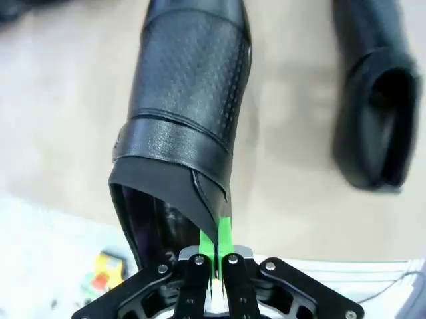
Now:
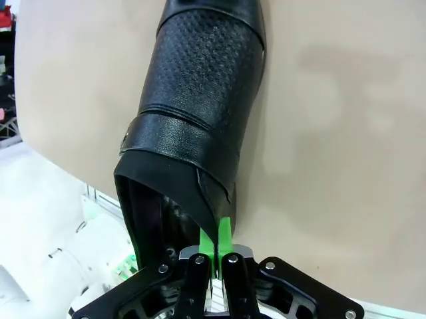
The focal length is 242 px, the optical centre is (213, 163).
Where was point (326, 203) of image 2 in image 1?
hidden
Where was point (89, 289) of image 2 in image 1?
[59, 306]
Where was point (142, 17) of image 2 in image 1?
[55, 85]
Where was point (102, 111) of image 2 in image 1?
[41, 152]
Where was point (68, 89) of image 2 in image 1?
[17, 140]
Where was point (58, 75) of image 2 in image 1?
[9, 130]
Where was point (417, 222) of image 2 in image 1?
[255, 179]
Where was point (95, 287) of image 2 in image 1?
[64, 304]
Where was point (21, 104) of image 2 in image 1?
out of view
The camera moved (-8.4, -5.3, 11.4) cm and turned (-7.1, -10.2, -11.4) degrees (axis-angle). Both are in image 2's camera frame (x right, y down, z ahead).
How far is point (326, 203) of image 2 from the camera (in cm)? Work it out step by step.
Same point in image 1: hidden, so can't triangulate
Depth by eye: about 19.0 cm
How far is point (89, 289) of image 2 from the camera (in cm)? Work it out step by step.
Same point in image 1: (59, 306)
Lens distortion: too large to triangulate
Depth by eye: about 43.8 cm
